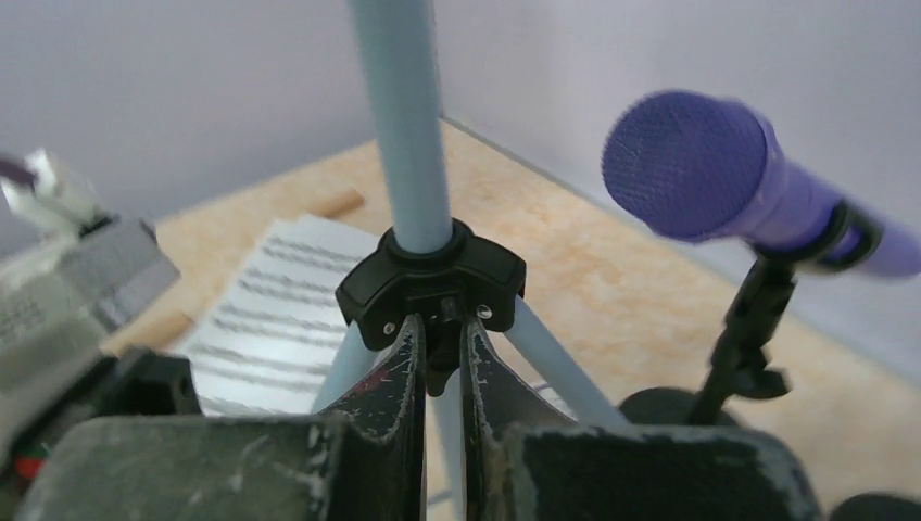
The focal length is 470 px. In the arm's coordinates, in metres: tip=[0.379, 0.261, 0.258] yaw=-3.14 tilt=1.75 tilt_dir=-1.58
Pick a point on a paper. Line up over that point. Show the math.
Paper: at (260, 346)
Spot straight below the gripper: (448, 328)
Offset right in the picture ≈ -0.213 m
Offset up in the picture ≈ 0.205 m, ignoring height (the point only appears below the landing spot because of the viewpoint)
Picture right, in the arm's axes = (cos(yaw), sin(yaw)) = (cos(-3.14), sin(-3.14)) = (-1.000, -0.002)
Picture up, in the arm's axes = (-sin(yaw), cos(yaw)) = (0.002, -1.000)
Move = offset right · picture right + offset up · picture up = -0.213 · (-1.000, -0.002) + 0.205 · (0.002, -1.000) = (0.213, -0.205) m
Target = tip + move = (0.379, 0.261) + (0.213, -0.205) = (0.592, 0.056) m
Length of the move = √(0.213² + (-0.205)²) = 0.296 m
Already lined up (within 0.02 m)? 0.296 ≥ 0.02, so no
